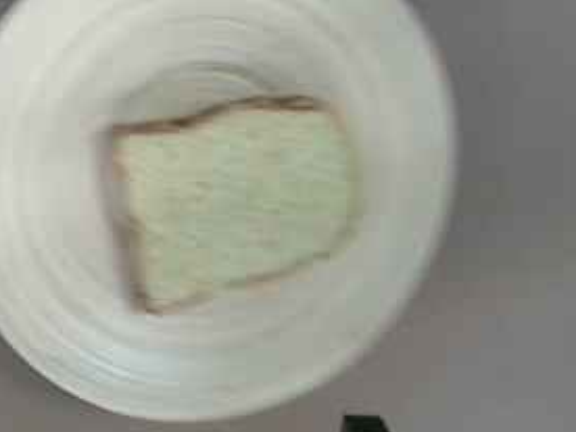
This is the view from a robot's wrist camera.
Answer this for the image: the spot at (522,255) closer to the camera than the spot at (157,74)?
No
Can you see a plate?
Yes
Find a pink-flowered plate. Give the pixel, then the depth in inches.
Can't see any pink-flowered plate
